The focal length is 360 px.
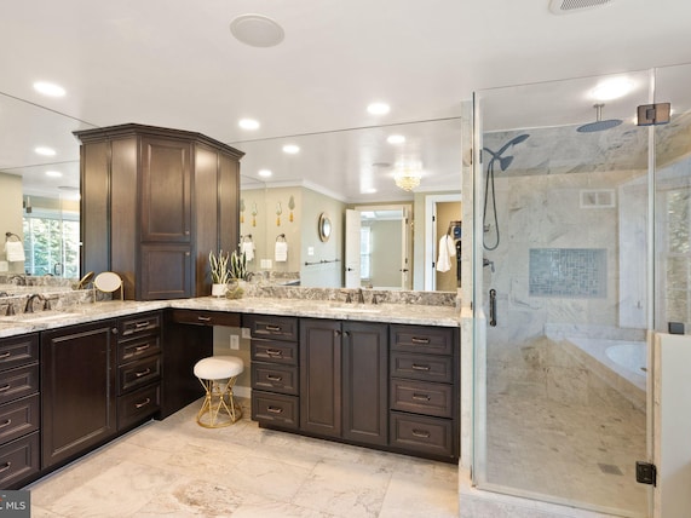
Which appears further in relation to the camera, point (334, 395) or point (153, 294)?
point (153, 294)

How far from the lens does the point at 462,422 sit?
2.08m

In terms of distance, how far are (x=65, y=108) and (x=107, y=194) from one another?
65 cm

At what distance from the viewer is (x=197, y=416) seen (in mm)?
2768

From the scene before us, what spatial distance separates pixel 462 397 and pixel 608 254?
5.62ft

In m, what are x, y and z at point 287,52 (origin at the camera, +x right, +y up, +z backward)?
(-0.29, 1.04, -1.79)

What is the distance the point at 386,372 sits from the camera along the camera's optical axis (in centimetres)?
229

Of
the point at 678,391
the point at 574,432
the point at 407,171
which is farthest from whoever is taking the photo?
the point at 407,171

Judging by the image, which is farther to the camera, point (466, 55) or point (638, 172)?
point (638, 172)

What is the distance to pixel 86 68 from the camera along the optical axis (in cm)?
192

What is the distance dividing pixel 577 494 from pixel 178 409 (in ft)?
9.03

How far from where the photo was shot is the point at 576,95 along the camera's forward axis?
218 centimetres

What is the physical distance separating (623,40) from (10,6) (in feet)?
8.95

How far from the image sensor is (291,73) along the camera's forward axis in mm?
1994

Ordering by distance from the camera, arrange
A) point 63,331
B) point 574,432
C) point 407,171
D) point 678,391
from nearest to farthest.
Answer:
point 678,391 → point 63,331 → point 574,432 → point 407,171

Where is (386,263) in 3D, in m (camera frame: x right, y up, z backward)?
(0.33, -0.03, -2.96)

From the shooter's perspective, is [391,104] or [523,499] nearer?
[523,499]

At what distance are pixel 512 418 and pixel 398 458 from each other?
987 mm

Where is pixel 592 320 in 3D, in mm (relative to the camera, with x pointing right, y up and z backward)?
(1982, -491, -2961)

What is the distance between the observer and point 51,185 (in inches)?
106

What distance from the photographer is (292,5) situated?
1465mm

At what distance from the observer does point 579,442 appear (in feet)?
7.85

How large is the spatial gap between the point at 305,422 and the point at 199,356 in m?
1.24
